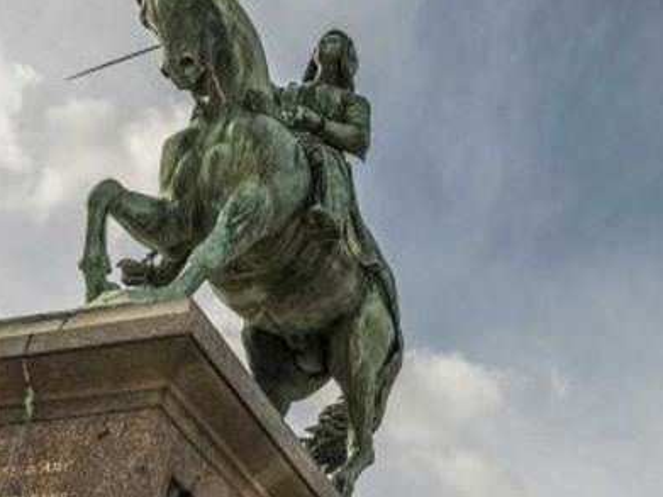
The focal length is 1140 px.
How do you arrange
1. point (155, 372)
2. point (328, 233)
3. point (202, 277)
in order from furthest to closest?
point (328, 233) > point (202, 277) > point (155, 372)

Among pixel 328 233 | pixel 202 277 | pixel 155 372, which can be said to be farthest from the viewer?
pixel 328 233

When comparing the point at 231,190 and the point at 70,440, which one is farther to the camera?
the point at 231,190

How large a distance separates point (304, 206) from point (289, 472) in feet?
7.25

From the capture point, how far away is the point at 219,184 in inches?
272

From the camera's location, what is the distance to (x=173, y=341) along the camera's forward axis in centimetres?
490

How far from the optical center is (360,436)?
26.4 feet

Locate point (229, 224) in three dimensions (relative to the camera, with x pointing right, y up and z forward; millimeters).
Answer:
(-587, 137, 6538)

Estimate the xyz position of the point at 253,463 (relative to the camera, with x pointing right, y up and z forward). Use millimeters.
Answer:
(-377, -1037, 5485)

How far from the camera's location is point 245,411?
206 inches

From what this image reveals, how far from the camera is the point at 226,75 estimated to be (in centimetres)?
706

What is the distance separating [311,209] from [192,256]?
4.01ft

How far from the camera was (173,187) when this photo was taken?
7.11 meters

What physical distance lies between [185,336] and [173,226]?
7.40ft

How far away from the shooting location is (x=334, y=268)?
7.68 m

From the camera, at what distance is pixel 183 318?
4984 millimetres

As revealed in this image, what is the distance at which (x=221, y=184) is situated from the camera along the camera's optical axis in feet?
22.6

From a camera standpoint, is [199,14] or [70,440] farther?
[199,14]

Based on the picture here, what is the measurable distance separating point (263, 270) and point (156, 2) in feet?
6.15

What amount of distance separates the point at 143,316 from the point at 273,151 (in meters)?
2.13

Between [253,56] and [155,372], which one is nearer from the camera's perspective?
[155,372]

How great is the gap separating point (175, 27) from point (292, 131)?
1513mm

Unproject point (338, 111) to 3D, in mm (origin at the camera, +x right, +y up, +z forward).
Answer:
(52, 1086, 8974)
